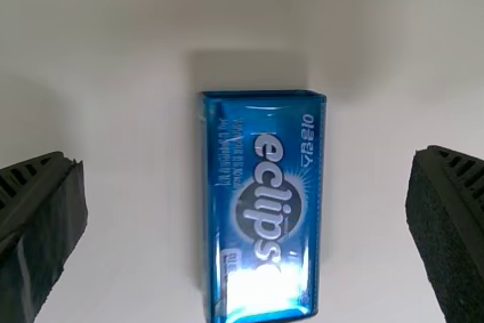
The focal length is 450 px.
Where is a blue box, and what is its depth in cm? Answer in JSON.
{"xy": [261, 136], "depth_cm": 12.8}
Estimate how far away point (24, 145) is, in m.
0.130
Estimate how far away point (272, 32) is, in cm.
14.1
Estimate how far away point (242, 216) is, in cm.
13.1
